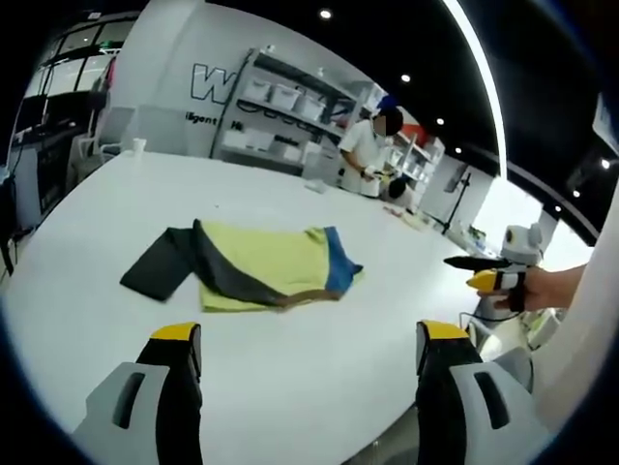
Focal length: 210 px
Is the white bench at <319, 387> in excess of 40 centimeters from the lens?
nope
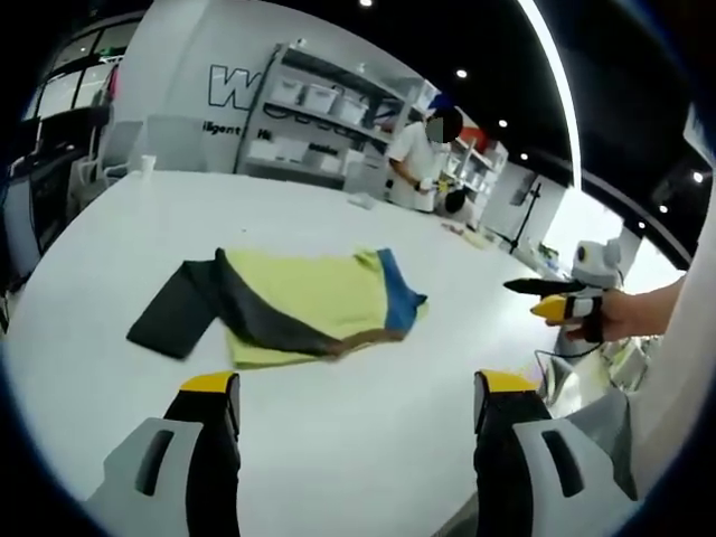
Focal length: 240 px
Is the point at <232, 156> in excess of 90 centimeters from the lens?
yep
